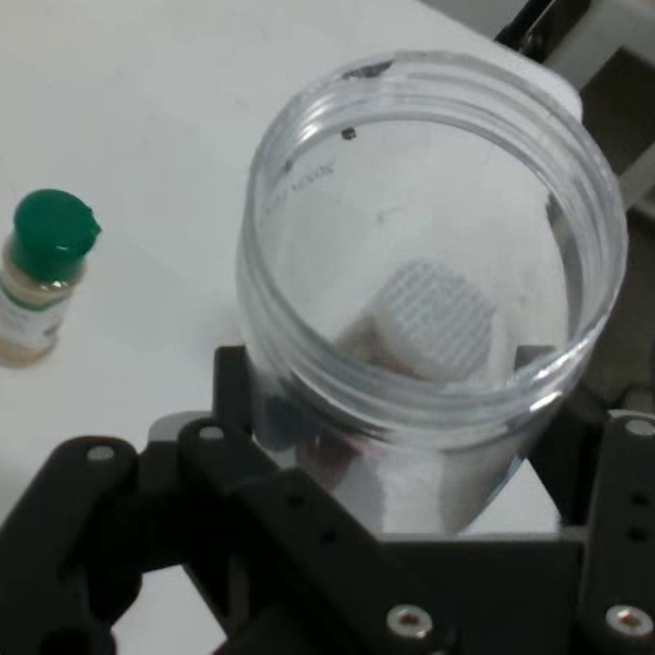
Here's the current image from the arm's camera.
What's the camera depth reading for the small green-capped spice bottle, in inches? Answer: Somewhere near 15.7 inches.
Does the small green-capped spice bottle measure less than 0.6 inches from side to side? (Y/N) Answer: N
